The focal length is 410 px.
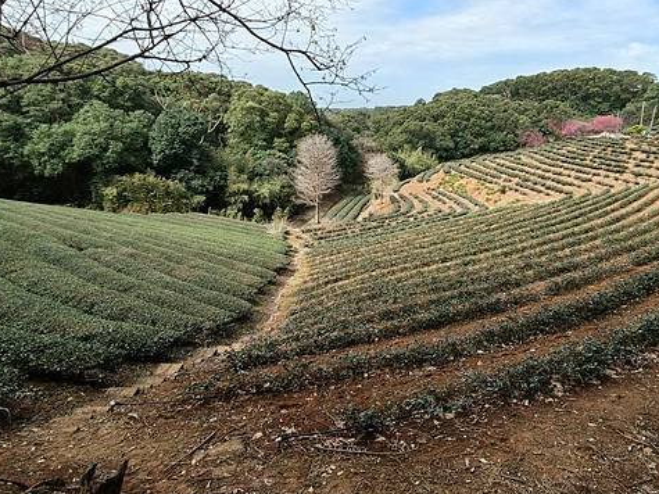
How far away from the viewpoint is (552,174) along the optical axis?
36353 mm

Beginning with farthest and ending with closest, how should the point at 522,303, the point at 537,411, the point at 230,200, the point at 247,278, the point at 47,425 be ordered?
the point at 230,200
the point at 247,278
the point at 522,303
the point at 47,425
the point at 537,411

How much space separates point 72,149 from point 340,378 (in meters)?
33.4

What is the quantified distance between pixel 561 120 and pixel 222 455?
75.6m

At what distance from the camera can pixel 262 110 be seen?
45.7 m

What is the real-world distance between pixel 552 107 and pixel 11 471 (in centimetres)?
8045

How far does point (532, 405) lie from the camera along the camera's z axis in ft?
14.4

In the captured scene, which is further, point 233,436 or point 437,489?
point 233,436

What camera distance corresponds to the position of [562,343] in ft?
21.4

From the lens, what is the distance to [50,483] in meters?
3.33

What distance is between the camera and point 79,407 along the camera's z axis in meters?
6.02

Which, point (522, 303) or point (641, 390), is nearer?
point (641, 390)

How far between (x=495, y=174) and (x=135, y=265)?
3679cm

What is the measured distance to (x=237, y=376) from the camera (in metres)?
6.68

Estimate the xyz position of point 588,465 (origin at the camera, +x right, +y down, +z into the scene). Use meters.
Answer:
(2.19, 1.85, 3.39)

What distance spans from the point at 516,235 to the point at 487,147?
48.4m

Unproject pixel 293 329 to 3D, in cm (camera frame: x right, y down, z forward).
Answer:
(-86, 200, 1019)

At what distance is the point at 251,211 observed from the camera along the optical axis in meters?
40.3

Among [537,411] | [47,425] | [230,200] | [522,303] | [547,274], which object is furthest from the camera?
[230,200]

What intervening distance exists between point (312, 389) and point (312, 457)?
1956 millimetres

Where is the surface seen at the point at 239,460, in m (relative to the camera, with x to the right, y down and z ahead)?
(-0.82, 1.95, 3.89)

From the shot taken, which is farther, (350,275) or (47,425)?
(350,275)

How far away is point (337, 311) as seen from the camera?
1121cm
